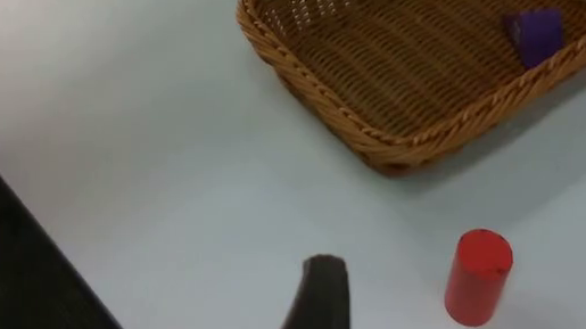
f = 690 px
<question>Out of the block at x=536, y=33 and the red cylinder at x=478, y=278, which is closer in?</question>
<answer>the red cylinder</answer>
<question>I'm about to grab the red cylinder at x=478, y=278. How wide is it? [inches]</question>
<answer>1.1 in</answer>
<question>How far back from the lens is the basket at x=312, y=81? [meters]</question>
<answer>0.449 m</answer>
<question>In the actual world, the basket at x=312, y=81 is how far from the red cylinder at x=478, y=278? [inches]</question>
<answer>6.3 in</answer>
